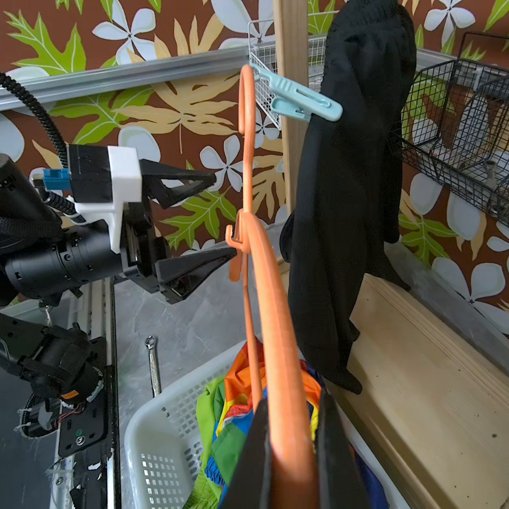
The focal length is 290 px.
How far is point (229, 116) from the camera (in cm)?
65.7
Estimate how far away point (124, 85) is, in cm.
51.3
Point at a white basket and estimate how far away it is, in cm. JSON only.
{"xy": [163, 440], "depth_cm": 42.6}
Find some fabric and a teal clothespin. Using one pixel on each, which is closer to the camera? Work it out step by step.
Fabric: pixel (341, 221), depth ≈ 29.2 cm
Teal clothespin: pixel (299, 101), depth ≈ 21.6 cm
Compare the depths: 21.6 < 29.2
Closer to the camera: teal clothespin
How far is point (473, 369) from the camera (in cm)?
50.1
